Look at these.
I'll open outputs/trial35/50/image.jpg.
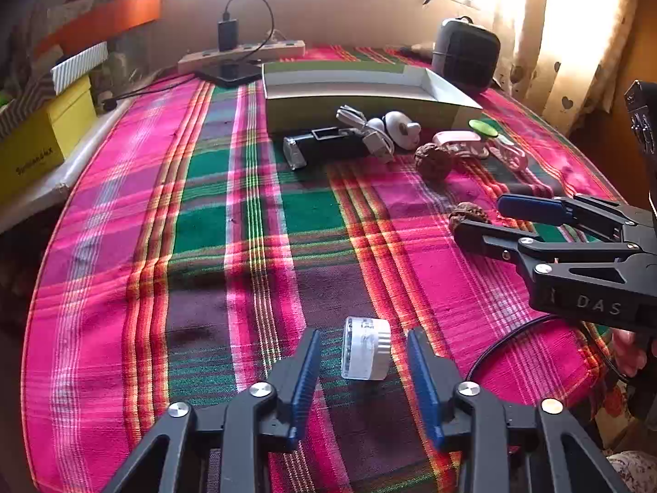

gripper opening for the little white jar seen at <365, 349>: 0.020 m
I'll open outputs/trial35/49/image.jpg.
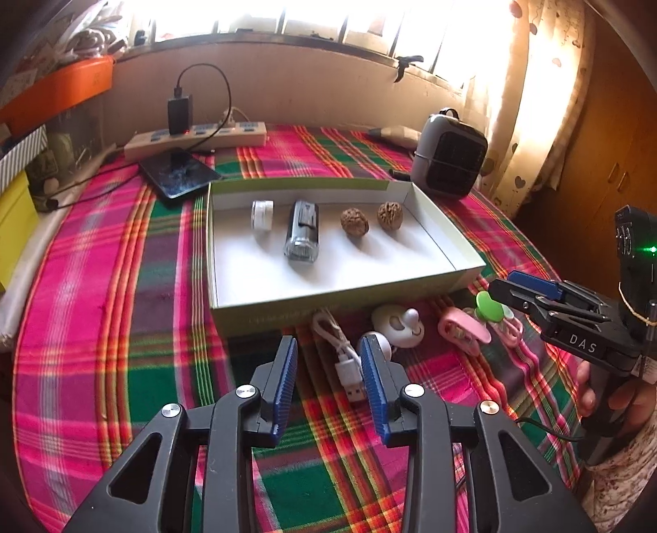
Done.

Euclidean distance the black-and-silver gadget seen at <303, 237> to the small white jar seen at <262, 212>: 0.045 m
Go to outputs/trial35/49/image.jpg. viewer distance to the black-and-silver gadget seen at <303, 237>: 0.202 m
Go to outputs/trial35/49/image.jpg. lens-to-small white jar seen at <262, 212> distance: 0.210 m
